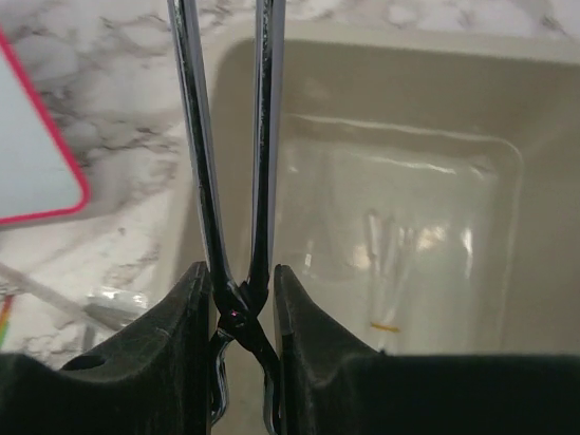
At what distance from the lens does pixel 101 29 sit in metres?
0.42

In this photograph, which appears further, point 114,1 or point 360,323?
point 114,1

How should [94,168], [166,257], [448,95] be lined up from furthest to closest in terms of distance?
[94,168]
[448,95]
[166,257]

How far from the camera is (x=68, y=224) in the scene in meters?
0.40

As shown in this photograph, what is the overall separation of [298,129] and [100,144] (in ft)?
0.61

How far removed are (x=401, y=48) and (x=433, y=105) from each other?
0.07 metres

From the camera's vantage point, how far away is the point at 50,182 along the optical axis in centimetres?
34.9

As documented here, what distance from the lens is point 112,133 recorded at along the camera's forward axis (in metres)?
0.41

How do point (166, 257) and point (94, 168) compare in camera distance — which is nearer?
point (166, 257)

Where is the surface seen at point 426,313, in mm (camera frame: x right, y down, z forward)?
(101, 71, 347)

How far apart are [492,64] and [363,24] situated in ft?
0.59

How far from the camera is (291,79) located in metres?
0.29

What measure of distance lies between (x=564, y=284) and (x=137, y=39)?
0.39 m

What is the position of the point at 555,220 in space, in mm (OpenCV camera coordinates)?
(145, 1, 258)

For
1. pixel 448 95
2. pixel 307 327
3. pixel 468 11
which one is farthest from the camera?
pixel 468 11

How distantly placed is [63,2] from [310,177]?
303 mm

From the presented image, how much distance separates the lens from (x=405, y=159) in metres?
0.36

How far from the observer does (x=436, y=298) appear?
0.35 meters

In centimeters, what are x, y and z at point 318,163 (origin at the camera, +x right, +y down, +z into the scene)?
(2.3, -4.4, 37.4)

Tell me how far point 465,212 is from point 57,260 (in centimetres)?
34.7

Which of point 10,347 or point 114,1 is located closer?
point 10,347

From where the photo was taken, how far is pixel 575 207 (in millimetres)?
238

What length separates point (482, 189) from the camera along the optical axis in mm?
352
